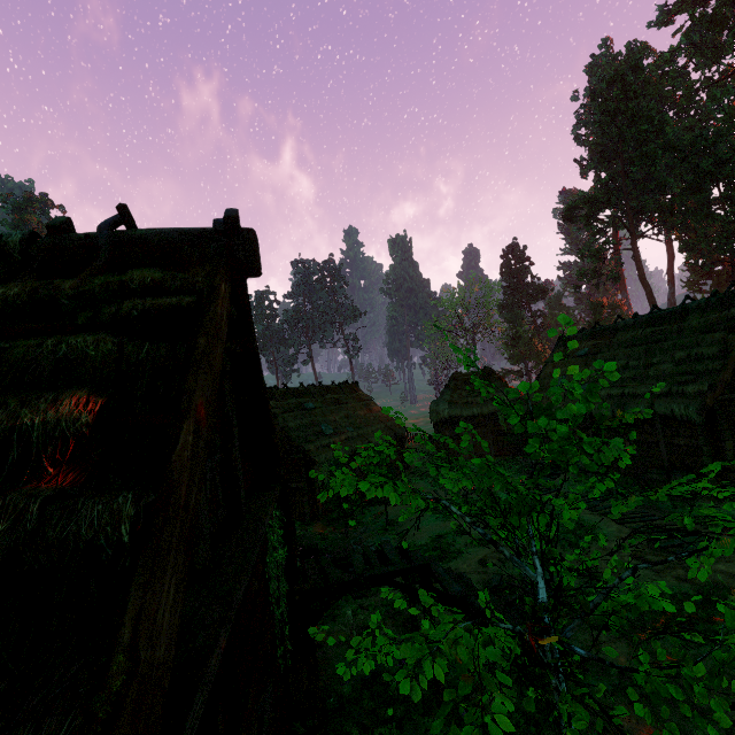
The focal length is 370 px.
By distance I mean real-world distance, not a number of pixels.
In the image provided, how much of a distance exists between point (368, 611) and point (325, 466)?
12037 mm

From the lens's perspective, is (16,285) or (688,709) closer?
(688,709)

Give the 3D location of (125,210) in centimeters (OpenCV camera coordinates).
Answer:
(-318, -206, 483)

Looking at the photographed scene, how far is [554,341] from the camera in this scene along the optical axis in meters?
68.2

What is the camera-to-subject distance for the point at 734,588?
8.21 metres

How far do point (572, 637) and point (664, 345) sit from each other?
1510 centimetres

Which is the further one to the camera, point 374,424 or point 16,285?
point 374,424

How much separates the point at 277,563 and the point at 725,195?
47182 mm

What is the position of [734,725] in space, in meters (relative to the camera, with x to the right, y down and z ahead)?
(5.34, 5.20, 5.34)

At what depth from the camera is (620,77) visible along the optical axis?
41750mm

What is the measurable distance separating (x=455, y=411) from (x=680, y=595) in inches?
752

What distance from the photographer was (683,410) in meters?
14.1

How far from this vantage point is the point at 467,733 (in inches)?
92.3

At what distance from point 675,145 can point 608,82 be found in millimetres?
11638

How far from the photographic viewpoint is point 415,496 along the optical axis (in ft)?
13.4

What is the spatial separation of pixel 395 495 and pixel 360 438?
71.5 feet

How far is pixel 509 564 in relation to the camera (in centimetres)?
1093

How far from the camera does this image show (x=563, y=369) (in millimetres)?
23250

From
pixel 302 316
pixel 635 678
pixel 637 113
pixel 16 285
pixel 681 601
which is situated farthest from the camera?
pixel 302 316

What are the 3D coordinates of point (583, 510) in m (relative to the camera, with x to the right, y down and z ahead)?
(8.41, 5.56, 14.28)

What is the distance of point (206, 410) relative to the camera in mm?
2766

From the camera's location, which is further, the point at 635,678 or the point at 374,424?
the point at 374,424

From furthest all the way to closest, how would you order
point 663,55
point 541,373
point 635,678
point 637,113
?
point 663,55 > point 637,113 > point 541,373 > point 635,678
